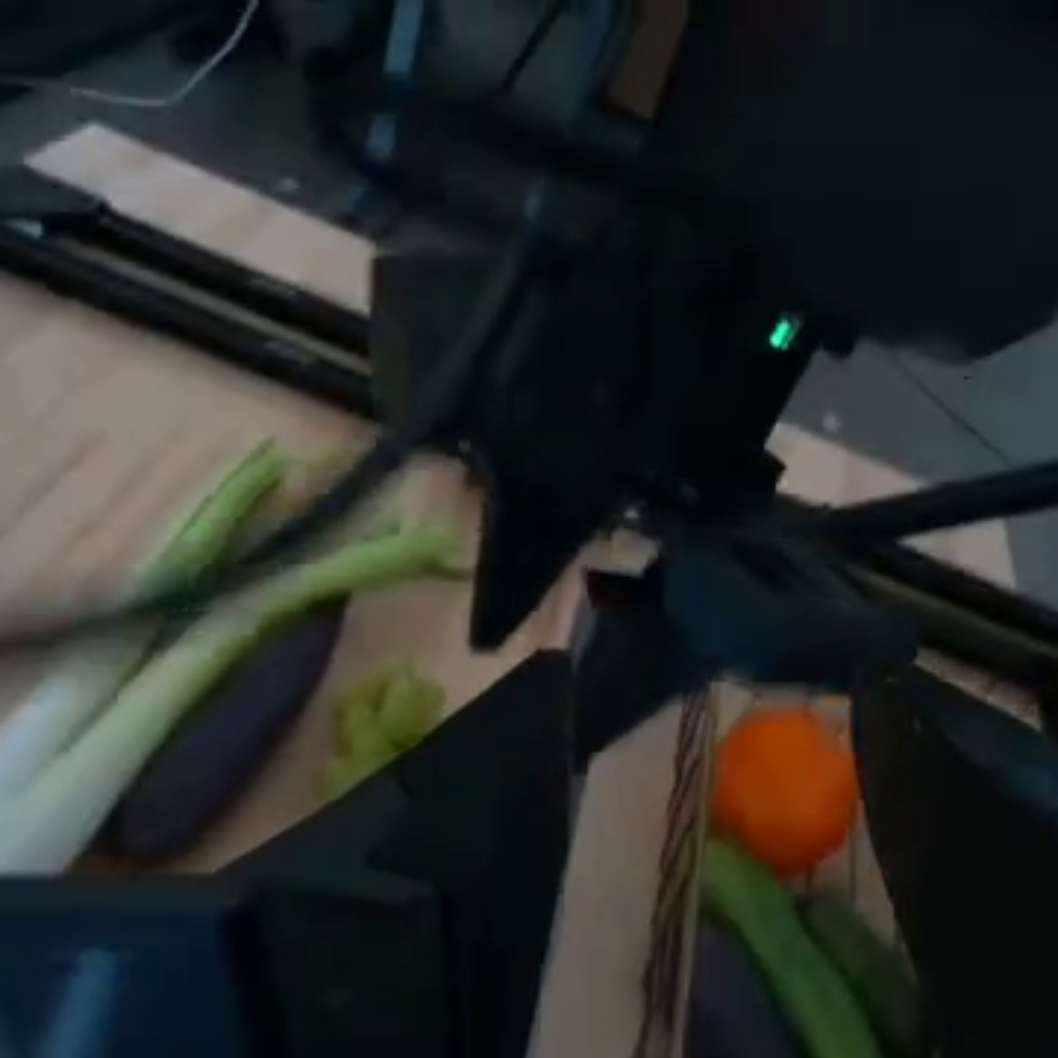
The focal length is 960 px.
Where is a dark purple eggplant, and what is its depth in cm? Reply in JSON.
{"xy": [207, 762], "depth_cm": 37.4}
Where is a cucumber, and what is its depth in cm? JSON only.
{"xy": [742, 894], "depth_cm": 41.8}
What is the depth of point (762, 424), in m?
0.240
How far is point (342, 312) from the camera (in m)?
0.615
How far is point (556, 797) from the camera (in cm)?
9.2
